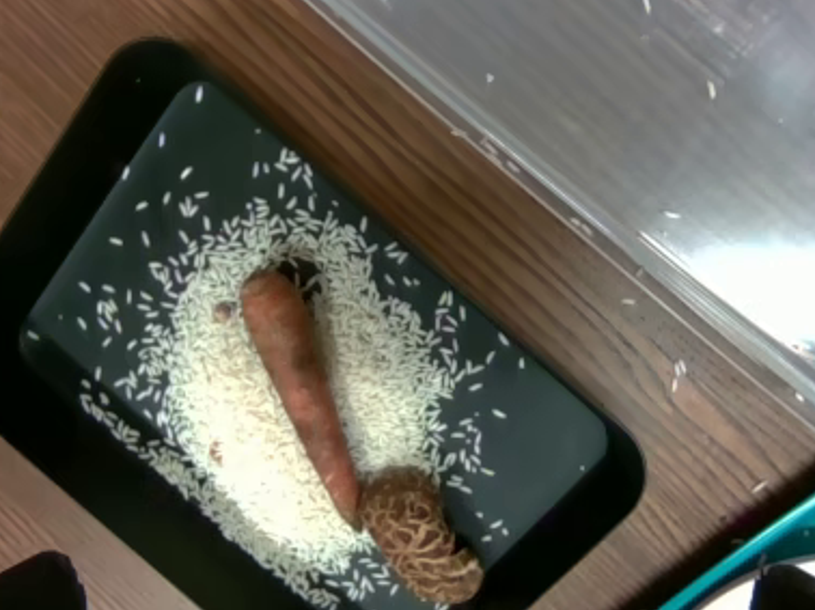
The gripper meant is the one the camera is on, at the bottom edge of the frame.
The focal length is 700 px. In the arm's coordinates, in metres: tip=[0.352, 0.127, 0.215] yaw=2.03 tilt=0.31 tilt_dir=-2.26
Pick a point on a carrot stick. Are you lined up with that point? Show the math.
Carrot stick: pixel (270, 298)
Where the gripper would land: (482, 338)
Offset right in the picture ≈ -0.088 m
Offset up in the picture ≈ 0.018 m
Picture right, in the arm's axes = (cos(yaw), sin(yaw)) = (cos(2.03), sin(2.03)) = (-0.443, 0.896)
Picture up, in the arm's axes = (-sin(yaw), cos(yaw)) = (-0.896, -0.443)
Move = offset right · picture right + offset up · picture up = -0.088 · (-0.443, 0.896) + 0.018 · (-0.896, -0.443) = (0.023, -0.087) m
Target = tip + move = (0.352, 0.127) + (0.023, -0.087) = (0.375, 0.040) m
Distance to move = √(0.023² + (-0.087)²) = 0.090 m
Lined up (within 0.02 m)? 0.090 ≥ 0.02, so no
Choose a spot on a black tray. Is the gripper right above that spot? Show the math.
Black tray: pixel (20, 361)
Where the gripper would land: (482, 338)
Offset right in the picture ≈ -0.228 m
Offset up in the picture ≈ -0.018 m
Picture right, in the arm's axes = (cos(yaw), sin(yaw)) = (cos(2.03), sin(2.03)) = (-0.443, 0.896)
Picture up, in the arm's axes = (-sin(yaw), cos(yaw)) = (-0.896, -0.443)
Move = offset right · picture right + offset up · picture up = -0.228 · (-0.443, 0.896) + (-0.018) · (-0.896, -0.443) = (0.117, -0.196) m
Target = tip + move = (0.352, 0.127) + (0.117, -0.196) = (0.469, -0.069) m
Distance to move = √(0.117² + (-0.196)²) = 0.228 m
Lined up (within 0.02 m)? 0.228 ≥ 0.02, so no
